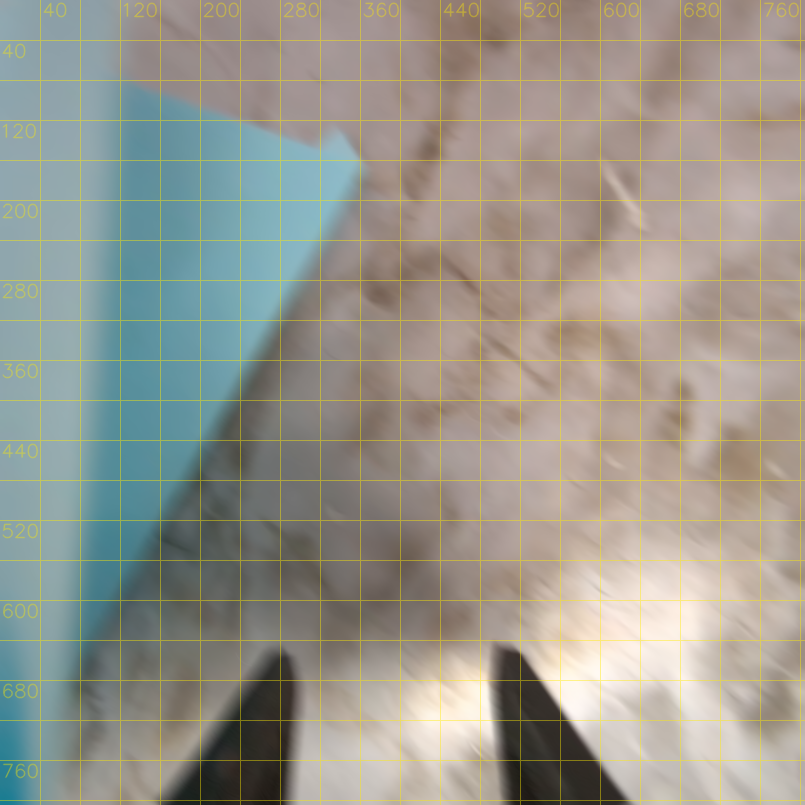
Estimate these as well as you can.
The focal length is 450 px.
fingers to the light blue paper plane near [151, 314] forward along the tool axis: 7.0 centimetres
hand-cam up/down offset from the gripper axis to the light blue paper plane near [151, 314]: 5.6 centimetres up
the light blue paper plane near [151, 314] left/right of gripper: Left
